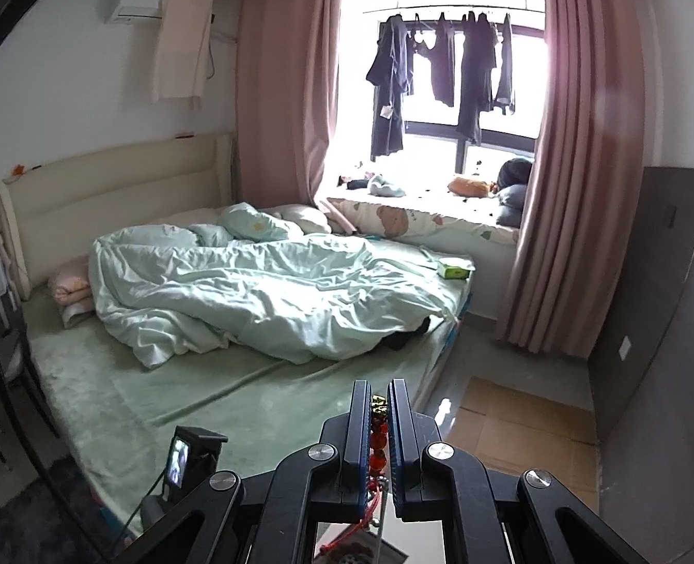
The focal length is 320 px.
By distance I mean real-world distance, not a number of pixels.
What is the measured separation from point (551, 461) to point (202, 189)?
265.8 cm

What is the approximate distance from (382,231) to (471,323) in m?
0.766

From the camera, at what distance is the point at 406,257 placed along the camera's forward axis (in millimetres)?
1512

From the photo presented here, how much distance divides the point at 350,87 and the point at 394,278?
1.696 m

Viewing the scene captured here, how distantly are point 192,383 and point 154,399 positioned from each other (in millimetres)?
113

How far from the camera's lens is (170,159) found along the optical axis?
1.902 meters

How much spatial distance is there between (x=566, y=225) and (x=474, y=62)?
1243 mm

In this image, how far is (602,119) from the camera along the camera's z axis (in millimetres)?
959

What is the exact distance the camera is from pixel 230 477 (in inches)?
2.46

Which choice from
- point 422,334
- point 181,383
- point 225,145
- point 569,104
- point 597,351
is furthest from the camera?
point 225,145

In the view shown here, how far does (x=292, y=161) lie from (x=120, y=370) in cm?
160.8

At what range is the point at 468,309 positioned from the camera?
1798 mm

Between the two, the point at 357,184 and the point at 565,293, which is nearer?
the point at 565,293

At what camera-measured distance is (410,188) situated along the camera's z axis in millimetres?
2184

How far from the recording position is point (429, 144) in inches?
97.23

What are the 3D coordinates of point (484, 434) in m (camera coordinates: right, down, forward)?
(0.542, 0.601, 1.075)

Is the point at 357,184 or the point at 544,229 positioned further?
the point at 357,184

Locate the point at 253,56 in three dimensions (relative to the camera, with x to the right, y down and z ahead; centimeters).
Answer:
(-70.9, -163.6, 181.4)

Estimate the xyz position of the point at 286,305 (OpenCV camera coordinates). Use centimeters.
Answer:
(-17.6, 6.7, 90.8)

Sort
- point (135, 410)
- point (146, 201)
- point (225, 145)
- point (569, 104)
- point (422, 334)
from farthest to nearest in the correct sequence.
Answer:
point (225, 145), point (146, 201), point (569, 104), point (422, 334), point (135, 410)

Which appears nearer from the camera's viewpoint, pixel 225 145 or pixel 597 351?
pixel 597 351

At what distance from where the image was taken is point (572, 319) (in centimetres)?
137.0

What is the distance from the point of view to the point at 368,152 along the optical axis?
107.24 inches
